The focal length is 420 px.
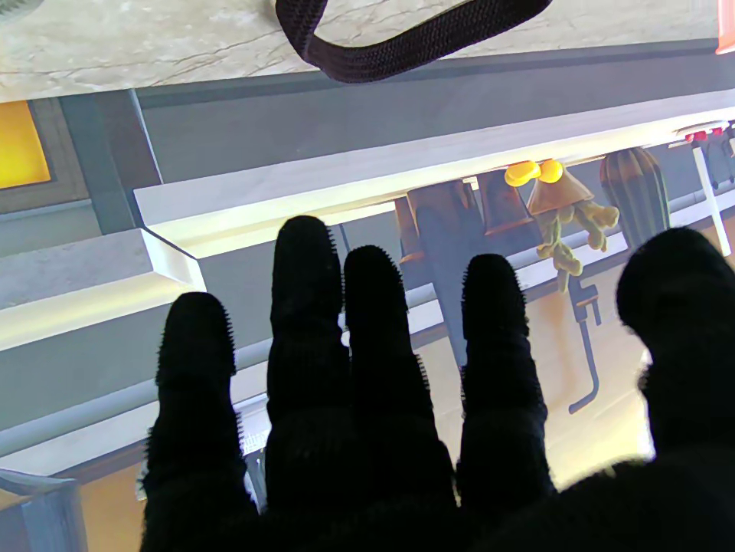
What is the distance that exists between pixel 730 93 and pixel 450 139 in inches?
23.61

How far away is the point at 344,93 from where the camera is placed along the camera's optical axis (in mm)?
435

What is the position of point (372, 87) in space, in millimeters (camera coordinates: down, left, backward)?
(-201, -6, -447)

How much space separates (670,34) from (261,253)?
2.191ft

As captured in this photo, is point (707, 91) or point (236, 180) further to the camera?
point (707, 91)

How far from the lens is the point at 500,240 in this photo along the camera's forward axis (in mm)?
494

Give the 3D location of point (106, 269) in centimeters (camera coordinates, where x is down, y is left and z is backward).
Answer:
(-0.5, 21.5, -35.6)

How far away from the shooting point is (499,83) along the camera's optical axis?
0.505m

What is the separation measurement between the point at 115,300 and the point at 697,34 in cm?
86.1

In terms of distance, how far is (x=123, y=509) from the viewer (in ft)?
1.151

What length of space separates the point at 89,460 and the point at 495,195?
1.550ft

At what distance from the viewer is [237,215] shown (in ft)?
1.294

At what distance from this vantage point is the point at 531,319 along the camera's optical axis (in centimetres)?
50.5

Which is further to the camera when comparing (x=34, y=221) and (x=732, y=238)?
(x=732, y=238)

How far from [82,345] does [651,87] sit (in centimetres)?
78.8

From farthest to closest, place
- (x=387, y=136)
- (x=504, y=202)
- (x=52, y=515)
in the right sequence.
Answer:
(x=504, y=202) → (x=387, y=136) → (x=52, y=515)

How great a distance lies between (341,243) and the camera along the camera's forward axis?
0.425 m

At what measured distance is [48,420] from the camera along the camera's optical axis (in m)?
0.336

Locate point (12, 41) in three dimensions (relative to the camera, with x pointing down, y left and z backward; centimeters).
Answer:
(-13.3, 20.1, -24.5)

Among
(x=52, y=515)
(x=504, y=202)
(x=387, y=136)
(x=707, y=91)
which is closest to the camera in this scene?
(x=52, y=515)

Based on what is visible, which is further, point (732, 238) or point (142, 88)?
point (732, 238)

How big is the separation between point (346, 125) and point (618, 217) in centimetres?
40.9

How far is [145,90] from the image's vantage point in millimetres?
375
